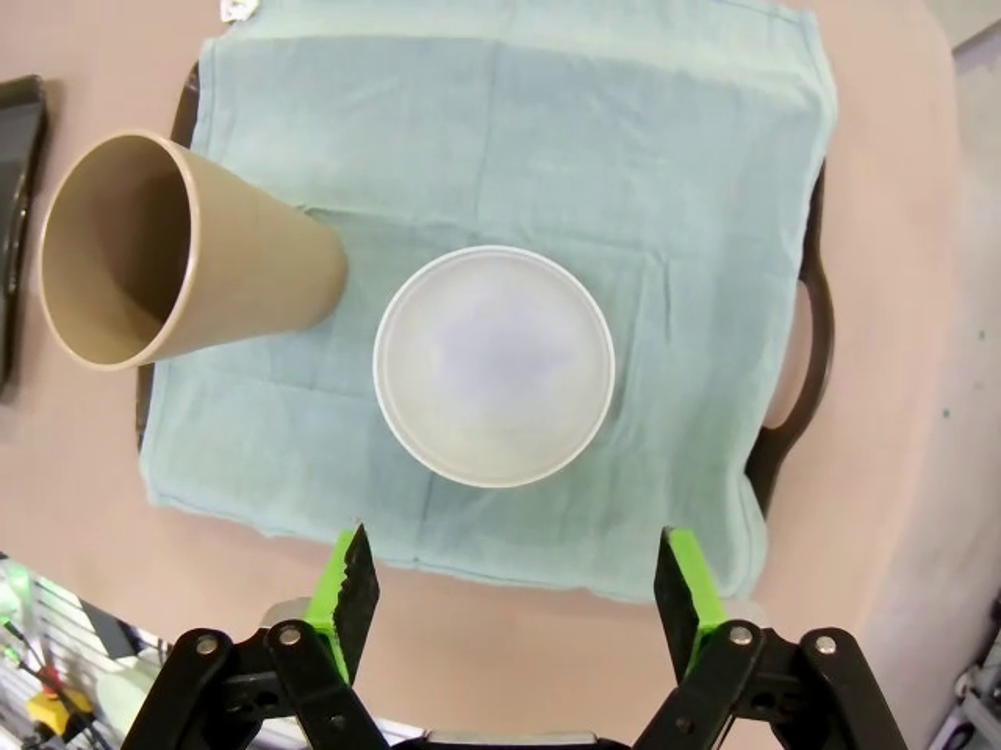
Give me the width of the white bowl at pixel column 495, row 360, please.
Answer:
Around 11 centimetres across.
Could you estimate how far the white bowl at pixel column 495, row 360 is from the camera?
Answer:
Approximately 31 centimetres.
